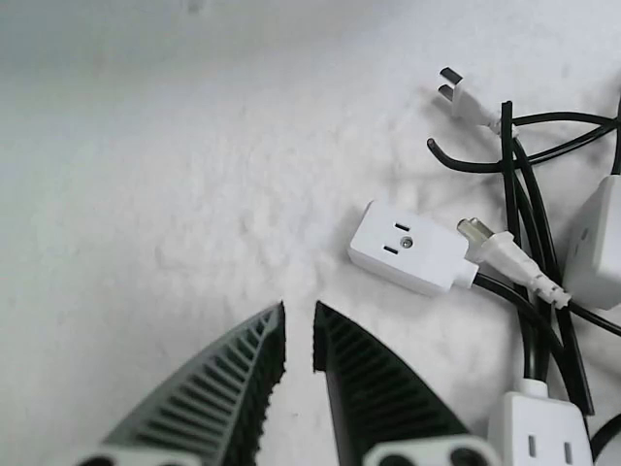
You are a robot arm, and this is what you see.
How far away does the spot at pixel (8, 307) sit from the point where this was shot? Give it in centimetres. 25.5 centimetres
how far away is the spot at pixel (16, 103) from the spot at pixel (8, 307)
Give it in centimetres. 17.0 centimetres
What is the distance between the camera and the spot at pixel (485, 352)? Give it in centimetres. 19.0 centimetres
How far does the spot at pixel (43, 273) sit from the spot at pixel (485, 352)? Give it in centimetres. 24.6 centimetres
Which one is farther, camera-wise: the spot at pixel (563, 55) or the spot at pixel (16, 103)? the spot at pixel (16, 103)
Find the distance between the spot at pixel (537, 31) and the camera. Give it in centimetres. 25.4 centimetres
